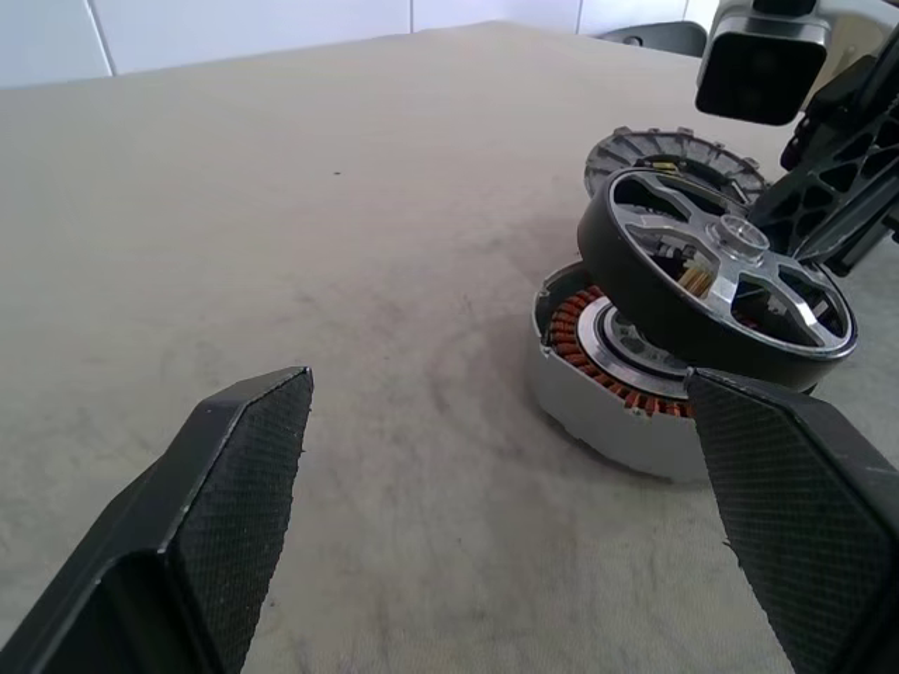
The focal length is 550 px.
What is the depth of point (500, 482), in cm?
14.7
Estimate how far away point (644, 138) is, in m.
0.22
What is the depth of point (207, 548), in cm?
6.3
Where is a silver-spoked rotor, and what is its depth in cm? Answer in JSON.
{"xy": [717, 281], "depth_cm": 12.1}
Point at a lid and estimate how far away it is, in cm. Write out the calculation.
Position in the image: (674, 153)
Endpoints: (585, 159), (758, 169)
Size in pixels = √((758 − 585)² + (169 − 159)²) = 173 px
Actual size ≈ 6.8 cm
Distance = focal length × actual size ÷ size in pixels = 550 × 6.8 ÷ 173 = 21.6 cm
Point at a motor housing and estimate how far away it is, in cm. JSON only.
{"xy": [618, 371], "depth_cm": 14.9}
